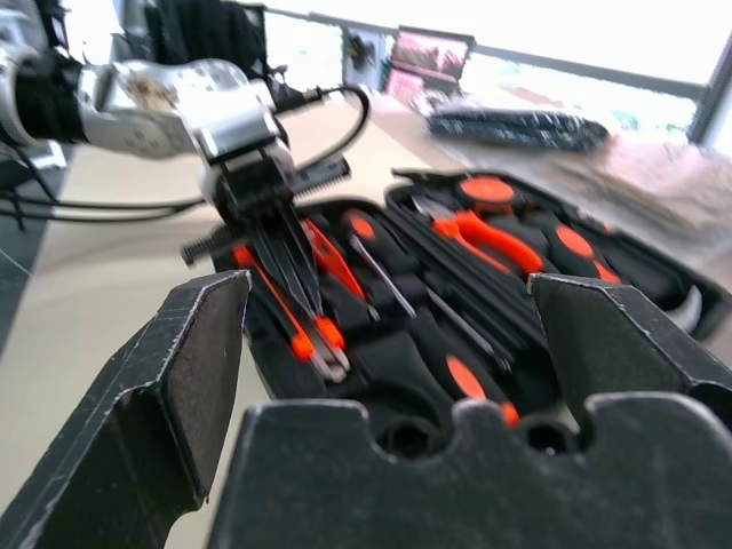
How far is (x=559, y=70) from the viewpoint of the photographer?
1070 millimetres

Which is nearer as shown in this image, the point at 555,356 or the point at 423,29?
the point at 555,356

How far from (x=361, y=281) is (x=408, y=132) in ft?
1.342

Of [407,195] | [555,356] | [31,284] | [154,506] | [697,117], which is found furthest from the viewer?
[697,117]

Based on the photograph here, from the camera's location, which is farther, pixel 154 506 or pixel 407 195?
pixel 407 195

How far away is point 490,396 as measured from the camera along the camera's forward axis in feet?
0.729

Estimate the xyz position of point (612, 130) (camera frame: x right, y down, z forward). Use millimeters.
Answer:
(306, -170, 554)

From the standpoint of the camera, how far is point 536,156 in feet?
1.847

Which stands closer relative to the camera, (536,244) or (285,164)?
(285,164)

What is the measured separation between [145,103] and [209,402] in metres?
0.287

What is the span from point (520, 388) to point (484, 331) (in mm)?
42

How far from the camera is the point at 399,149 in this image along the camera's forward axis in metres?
0.586

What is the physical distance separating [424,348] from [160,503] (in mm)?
196

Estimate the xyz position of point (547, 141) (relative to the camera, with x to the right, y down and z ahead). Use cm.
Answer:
(22.8, -15.9, 56.0)

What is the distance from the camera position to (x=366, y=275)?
308 mm

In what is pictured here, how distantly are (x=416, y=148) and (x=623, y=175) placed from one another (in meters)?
0.244

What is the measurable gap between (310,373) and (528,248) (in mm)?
186

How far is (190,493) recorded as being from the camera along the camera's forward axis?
69 millimetres

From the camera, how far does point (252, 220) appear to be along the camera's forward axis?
28.1 cm

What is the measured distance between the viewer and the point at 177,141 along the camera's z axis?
0.315 metres

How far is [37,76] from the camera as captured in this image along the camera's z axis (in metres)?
0.300

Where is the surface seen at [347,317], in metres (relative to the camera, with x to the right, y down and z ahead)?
(-0.009, 0.028, 0.270)

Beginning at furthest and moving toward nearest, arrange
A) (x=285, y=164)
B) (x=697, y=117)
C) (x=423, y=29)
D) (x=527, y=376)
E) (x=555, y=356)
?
(x=423, y=29) → (x=697, y=117) → (x=285, y=164) → (x=527, y=376) → (x=555, y=356)
